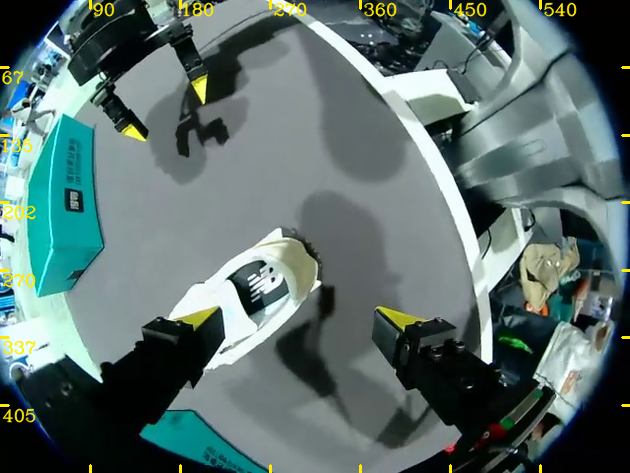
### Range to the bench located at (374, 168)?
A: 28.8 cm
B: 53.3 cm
A

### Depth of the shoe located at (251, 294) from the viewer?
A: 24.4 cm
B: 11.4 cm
A

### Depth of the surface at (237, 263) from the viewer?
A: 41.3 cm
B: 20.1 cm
B

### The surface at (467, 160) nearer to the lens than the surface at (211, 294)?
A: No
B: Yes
A

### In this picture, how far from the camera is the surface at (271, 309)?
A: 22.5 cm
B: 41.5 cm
A

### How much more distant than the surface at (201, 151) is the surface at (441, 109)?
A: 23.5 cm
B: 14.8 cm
A

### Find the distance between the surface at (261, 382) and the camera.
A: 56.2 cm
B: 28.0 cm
B

